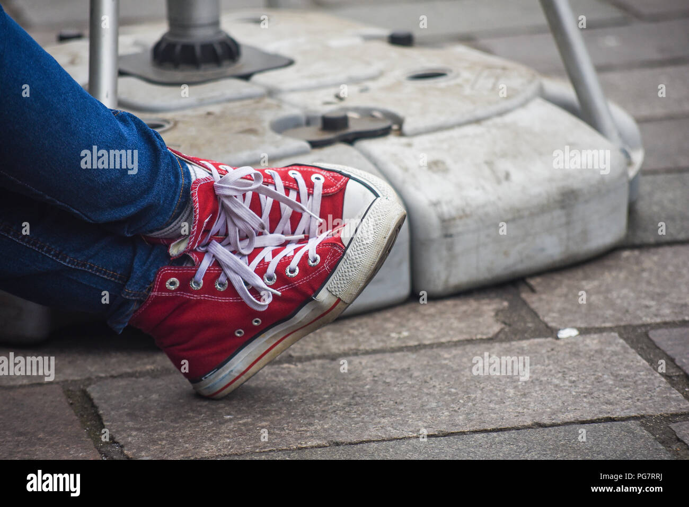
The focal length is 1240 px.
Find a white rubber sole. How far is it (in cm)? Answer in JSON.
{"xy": [323, 302], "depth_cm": 120.5}
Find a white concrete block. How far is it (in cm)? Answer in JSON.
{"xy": [503, 197], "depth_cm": 147.9}
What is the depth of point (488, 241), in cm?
148.2
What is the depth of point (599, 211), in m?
1.554
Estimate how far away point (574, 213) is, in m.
1.528
